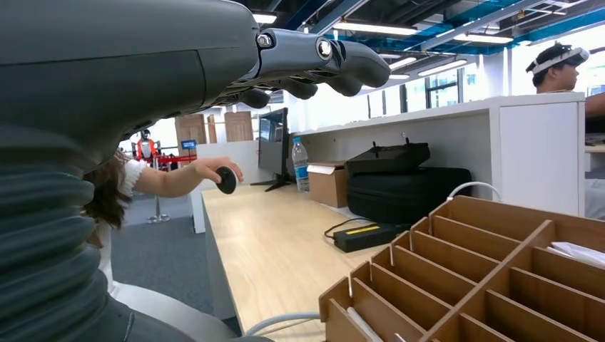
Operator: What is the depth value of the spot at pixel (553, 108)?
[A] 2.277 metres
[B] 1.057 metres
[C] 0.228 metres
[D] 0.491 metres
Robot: [D]
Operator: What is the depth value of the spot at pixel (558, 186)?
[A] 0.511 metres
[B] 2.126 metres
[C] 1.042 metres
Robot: [A]
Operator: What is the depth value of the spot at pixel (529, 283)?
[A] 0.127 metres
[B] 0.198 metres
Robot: [B]
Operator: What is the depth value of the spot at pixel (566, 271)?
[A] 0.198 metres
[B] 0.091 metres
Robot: [A]
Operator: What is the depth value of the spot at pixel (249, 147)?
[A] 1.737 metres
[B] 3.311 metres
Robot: [A]
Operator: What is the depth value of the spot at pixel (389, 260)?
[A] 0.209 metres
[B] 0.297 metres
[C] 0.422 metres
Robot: [B]
